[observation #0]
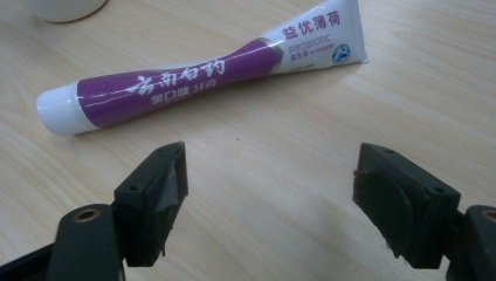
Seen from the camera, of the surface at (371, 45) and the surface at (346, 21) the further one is the surface at (371, 45).
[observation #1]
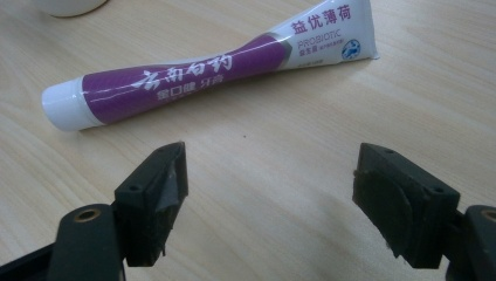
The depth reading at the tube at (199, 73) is 13.7 cm.
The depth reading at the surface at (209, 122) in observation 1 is 15.5 cm.
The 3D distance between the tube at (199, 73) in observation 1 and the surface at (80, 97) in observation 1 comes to 6.5 cm.
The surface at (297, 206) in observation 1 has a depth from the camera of 12.7 cm.
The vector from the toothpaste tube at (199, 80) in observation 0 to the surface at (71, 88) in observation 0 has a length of 7.0 cm.
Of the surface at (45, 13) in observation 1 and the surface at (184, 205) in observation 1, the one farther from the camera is the surface at (45, 13) in observation 1.
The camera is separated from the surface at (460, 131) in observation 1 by 13.8 cm.
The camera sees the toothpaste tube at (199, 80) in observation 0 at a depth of 14.0 cm.
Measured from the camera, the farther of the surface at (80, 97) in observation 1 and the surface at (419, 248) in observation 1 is the surface at (80, 97) in observation 1.
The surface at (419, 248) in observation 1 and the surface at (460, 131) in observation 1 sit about 10.7 cm from each other.
